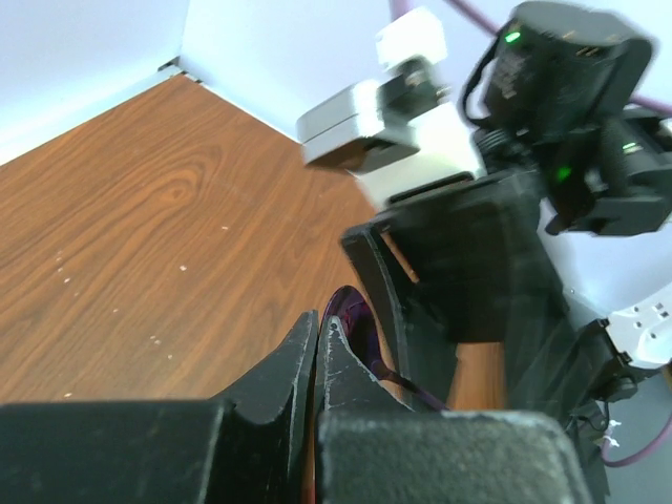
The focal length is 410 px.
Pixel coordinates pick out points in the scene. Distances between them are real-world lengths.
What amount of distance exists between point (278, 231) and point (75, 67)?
33.3 cm

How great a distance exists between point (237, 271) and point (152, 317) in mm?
114

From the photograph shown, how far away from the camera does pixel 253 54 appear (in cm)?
70.8

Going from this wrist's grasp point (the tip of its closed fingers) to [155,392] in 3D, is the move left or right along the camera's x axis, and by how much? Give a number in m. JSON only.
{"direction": "left", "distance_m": 0.162}

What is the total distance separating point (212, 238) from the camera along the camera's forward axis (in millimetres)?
507

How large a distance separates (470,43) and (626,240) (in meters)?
0.45

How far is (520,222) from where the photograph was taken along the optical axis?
0.560ft

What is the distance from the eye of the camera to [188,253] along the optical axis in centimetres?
47.7

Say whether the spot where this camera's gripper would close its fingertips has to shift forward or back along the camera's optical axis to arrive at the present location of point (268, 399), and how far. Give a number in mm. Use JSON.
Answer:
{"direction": "back", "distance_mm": 73}

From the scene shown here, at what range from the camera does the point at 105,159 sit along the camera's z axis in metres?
0.51

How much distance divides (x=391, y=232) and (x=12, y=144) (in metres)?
0.49

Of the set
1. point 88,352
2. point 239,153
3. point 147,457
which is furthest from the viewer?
point 239,153

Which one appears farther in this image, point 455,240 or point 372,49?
point 372,49

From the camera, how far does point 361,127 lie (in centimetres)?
16.1

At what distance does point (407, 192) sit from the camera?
7.90 inches

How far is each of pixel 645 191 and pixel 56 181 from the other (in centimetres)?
55.1

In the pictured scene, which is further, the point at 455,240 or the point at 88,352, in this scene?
the point at 88,352

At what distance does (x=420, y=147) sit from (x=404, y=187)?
2.3 centimetres

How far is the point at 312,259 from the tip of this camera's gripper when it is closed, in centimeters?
41.3

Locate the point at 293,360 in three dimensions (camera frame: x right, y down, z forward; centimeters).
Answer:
(-1.2, 2.5, 9.8)

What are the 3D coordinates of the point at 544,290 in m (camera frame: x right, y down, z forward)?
(0.092, 0.016, 0.187)

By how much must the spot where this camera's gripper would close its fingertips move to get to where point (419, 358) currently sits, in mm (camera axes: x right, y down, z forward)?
(46, 26, 52)

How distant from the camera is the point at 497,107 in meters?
0.22

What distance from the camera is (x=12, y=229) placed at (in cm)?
40.4

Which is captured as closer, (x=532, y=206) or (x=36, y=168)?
(x=532, y=206)

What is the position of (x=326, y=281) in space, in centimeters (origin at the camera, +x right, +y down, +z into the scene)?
(-2.2, 3.5, 54.5)

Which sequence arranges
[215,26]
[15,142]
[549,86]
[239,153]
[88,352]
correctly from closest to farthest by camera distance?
[549,86]
[88,352]
[15,142]
[239,153]
[215,26]
